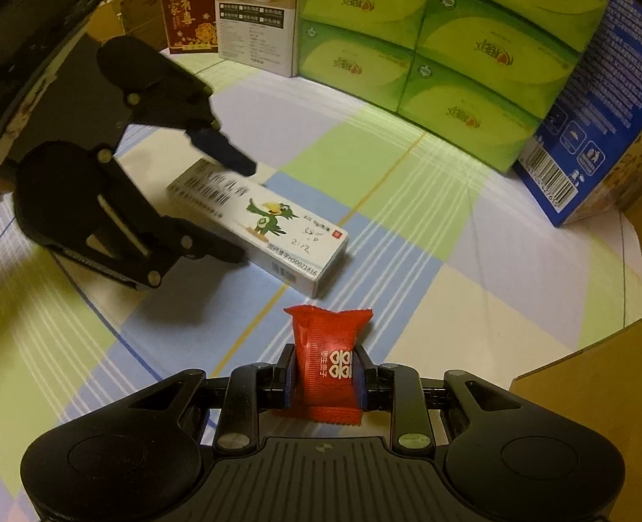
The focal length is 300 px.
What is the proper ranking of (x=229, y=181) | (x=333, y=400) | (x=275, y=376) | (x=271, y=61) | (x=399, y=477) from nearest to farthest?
(x=399, y=477) < (x=275, y=376) < (x=333, y=400) < (x=229, y=181) < (x=271, y=61)

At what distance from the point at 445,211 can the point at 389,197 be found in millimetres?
48

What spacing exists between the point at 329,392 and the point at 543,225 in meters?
0.257

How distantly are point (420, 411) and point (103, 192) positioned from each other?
144 mm

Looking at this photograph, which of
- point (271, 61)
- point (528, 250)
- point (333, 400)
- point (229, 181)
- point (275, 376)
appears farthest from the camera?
point (271, 61)

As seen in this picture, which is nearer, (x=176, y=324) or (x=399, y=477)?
(x=399, y=477)

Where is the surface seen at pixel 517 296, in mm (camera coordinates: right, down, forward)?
(147, 24, 197)

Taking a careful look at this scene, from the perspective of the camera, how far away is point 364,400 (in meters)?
0.096

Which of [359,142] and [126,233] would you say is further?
[359,142]

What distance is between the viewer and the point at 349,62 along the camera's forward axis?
272 millimetres

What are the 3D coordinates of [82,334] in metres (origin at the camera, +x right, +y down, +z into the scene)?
(-0.157, 0.045, 0.154)

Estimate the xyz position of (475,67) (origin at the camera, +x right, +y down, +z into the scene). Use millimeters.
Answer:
(131, -168, 202)

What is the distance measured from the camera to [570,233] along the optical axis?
0.791 feet

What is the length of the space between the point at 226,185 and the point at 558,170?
0.287m

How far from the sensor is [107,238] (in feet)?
0.368

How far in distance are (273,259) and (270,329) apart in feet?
0.132

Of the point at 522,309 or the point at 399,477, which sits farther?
the point at 522,309

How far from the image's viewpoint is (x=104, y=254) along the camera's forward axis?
108 millimetres

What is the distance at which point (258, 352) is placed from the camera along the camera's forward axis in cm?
16.4

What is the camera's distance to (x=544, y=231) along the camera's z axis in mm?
236

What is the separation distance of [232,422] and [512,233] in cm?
25.7

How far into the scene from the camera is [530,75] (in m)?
0.175

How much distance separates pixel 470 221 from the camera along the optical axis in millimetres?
229
